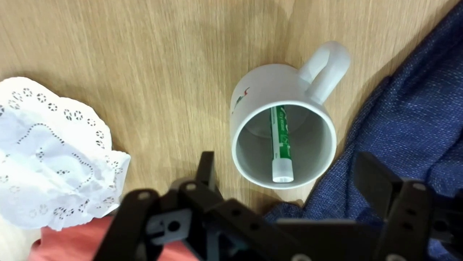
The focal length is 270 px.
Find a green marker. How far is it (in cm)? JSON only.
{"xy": [282, 162], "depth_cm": 21.3}
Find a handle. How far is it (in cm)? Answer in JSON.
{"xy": [322, 71], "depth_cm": 21.4}
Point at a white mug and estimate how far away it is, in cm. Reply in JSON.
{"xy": [275, 85], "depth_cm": 22.2}
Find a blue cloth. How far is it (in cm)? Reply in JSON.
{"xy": [407, 127], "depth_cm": 30.3}
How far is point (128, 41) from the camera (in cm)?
27.8
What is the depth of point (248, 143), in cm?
26.0
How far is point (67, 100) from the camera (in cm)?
30.4
